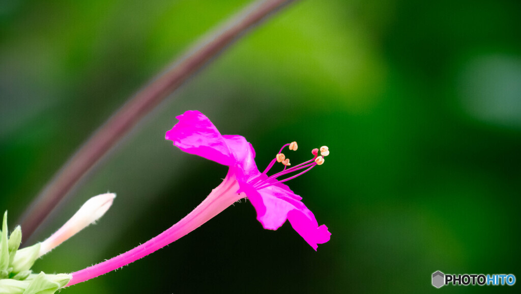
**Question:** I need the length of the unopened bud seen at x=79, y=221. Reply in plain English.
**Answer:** Looks like 0.016 m.

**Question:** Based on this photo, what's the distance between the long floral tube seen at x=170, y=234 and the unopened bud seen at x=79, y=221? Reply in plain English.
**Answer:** Somewhere around 0.016 m.

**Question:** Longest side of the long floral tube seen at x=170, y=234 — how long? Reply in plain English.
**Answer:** I make the long floral tube seen at x=170, y=234 about 0.031 m.

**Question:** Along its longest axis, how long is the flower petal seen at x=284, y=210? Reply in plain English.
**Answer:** Roughly 0.016 m.

